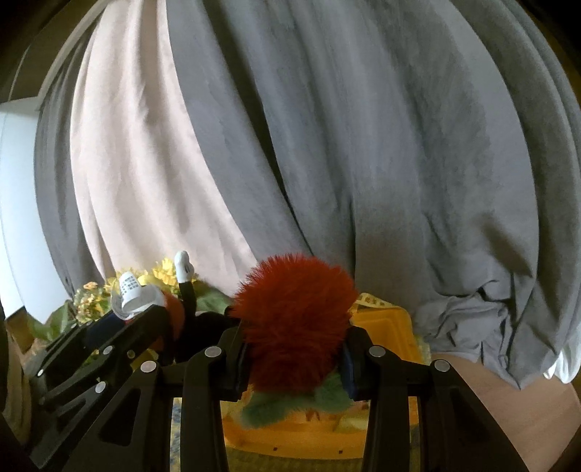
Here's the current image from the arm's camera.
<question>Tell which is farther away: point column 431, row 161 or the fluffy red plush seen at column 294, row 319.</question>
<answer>point column 431, row 161</answer>
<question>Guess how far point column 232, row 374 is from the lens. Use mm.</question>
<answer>68mm</answer>
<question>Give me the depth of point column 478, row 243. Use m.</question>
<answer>0.260m</answer>
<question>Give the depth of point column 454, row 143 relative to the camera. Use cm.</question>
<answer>21.8cm</answer>
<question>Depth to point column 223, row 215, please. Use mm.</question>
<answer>445mm</answer>
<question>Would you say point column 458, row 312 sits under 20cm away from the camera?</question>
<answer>no</answer>
